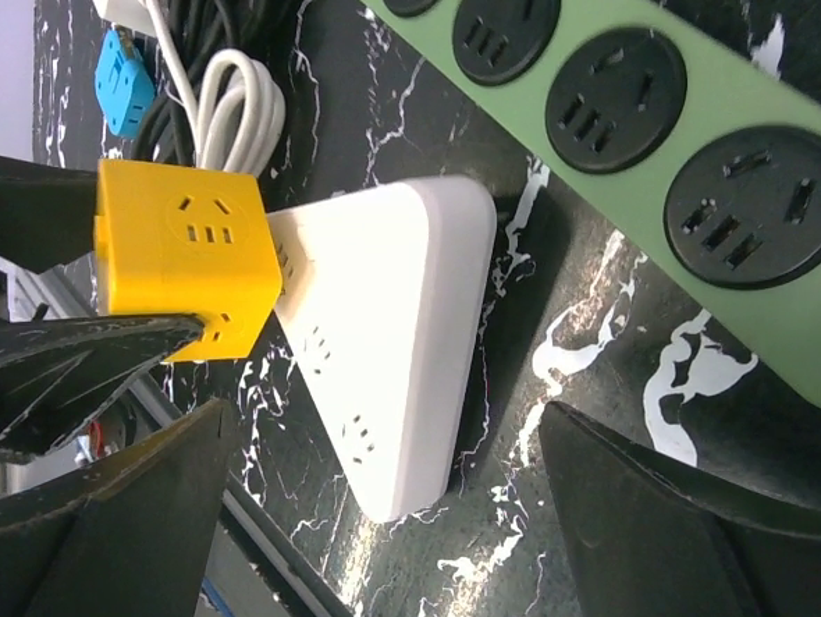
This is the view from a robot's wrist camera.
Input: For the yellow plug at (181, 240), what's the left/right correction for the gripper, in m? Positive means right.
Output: -0.073
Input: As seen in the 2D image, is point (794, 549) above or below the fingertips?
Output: below
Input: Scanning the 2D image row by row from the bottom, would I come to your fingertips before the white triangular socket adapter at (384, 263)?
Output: yes
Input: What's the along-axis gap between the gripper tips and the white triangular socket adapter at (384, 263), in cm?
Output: 5.2
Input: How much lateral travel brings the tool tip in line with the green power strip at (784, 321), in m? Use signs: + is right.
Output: +0.089
